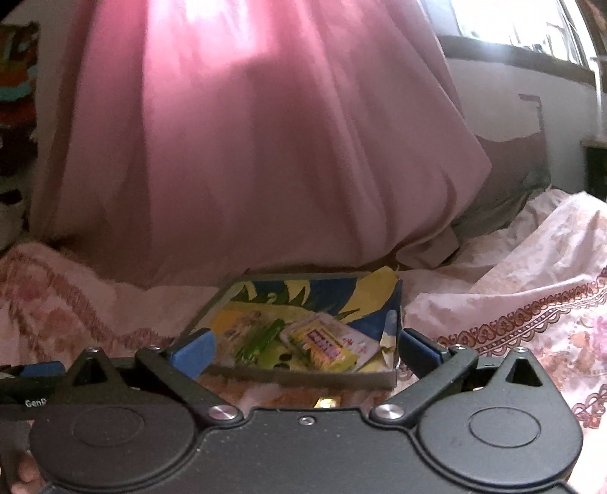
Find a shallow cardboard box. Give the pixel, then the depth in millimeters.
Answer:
(299, 374), 340 millimeters

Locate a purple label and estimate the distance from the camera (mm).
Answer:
(326, 348), 383 mm

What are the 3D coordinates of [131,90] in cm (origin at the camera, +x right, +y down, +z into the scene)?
(-53.3, -52.2, 62.1)

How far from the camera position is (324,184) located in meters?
0.62

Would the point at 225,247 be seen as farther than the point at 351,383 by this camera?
Yes

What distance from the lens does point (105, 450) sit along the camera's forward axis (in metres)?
0.04

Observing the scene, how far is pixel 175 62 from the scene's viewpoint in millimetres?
555

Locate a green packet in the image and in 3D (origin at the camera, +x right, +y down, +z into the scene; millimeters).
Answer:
(262, 340), at (-67, 116, 411)

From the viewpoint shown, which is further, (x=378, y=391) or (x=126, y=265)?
(x=126, y=265)

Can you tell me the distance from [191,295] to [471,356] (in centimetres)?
61.0

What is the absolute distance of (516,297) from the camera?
0.33m

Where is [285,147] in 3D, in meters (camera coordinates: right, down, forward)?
(-0.052, -0.276, 0.643)

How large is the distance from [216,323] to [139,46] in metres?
0.82

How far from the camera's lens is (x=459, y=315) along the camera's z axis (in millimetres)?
358

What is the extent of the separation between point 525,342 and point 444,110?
0.47 meters

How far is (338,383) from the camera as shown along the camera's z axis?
13.21 inches

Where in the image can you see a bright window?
(511, 27)

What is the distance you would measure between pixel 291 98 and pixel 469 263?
1.740 ft

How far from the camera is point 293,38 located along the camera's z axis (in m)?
0.47

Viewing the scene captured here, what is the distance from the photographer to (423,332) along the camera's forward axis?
0.38 m

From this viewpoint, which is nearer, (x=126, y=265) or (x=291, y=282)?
(x=291, y=282)
